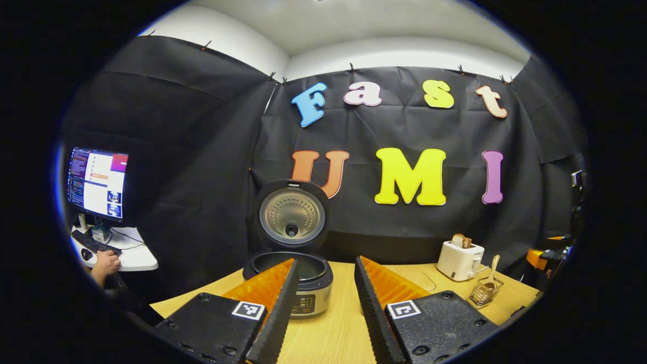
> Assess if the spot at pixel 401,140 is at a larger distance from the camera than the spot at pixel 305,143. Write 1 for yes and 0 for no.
0
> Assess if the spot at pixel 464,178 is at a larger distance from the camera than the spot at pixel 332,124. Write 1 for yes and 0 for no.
0
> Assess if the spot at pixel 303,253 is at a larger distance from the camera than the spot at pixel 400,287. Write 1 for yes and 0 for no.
1
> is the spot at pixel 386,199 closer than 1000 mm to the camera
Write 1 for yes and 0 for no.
1
